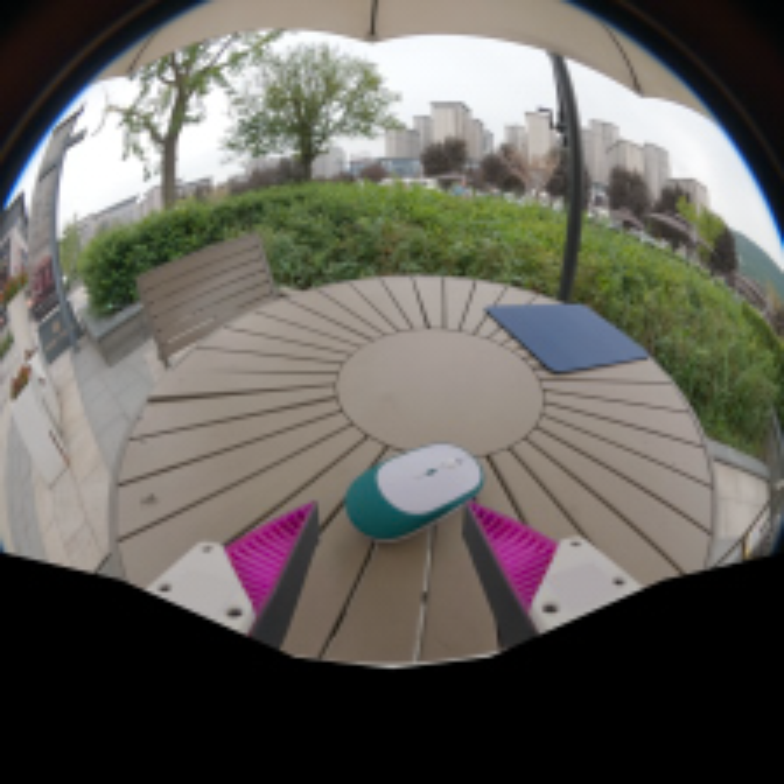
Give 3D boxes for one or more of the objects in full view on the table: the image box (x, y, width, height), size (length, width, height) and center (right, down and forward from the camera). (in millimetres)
- teal and white mouse: [346, 444, 137, 98]; [97, 51, 32]; [17, 71, 206] mm

